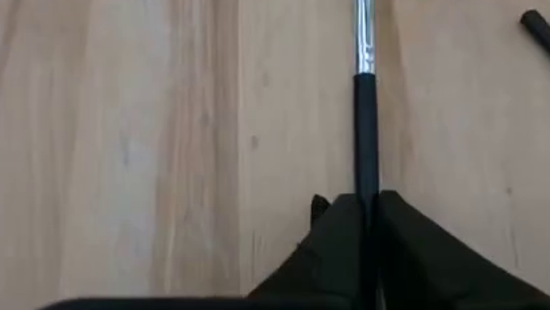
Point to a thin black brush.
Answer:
[361,16]

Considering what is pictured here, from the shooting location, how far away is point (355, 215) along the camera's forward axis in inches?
2.79

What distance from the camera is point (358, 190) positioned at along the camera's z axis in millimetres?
83

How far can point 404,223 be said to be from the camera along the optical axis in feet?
0.218

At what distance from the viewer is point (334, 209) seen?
0.071 metres

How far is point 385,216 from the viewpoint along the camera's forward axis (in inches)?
2.80

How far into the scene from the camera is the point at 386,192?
0.078m
